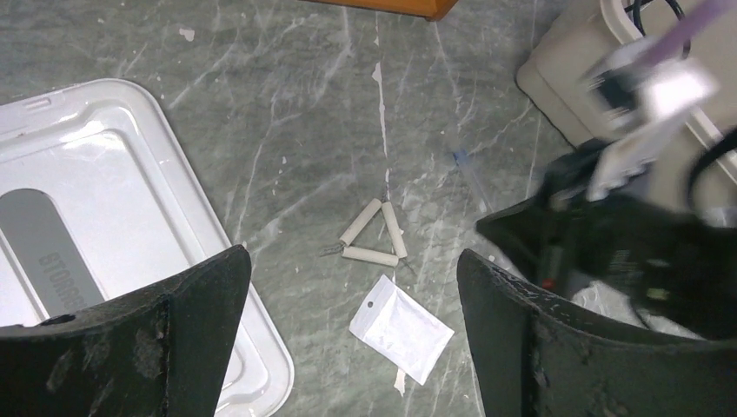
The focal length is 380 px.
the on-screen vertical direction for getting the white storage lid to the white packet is down
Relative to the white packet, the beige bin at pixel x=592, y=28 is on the right in the image.
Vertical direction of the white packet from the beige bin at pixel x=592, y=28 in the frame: down
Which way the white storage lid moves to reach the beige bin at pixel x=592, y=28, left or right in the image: right.
